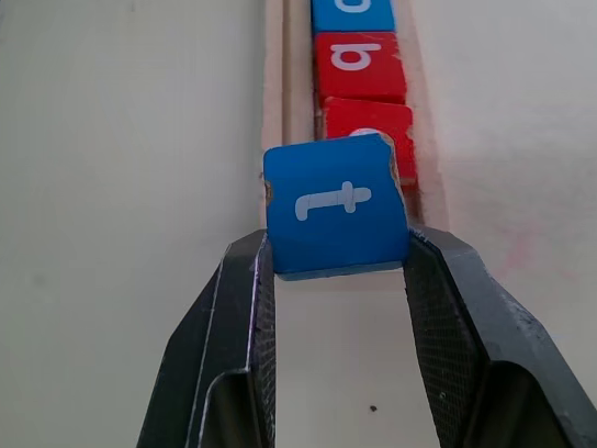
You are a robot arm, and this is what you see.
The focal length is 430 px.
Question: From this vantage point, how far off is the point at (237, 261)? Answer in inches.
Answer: roughly 3.2 in

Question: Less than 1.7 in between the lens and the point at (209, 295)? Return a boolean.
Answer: false

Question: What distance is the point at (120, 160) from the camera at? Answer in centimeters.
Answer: roughly 14.9 cm

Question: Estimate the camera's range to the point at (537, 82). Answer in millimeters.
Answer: roughly 169 mm

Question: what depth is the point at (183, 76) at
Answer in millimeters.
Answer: roughly 164 mm

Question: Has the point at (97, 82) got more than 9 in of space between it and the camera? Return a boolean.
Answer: false

